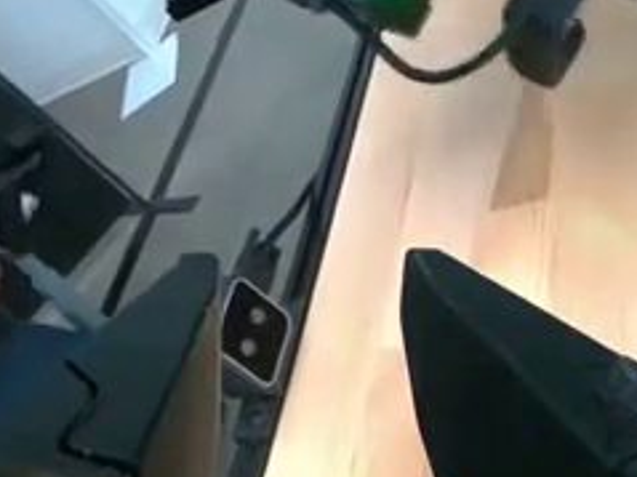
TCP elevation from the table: 22.4 centimetres
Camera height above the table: 29.2 centimetres
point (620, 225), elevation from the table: 0.0 centimetres
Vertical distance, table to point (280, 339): 1.6 centimetres
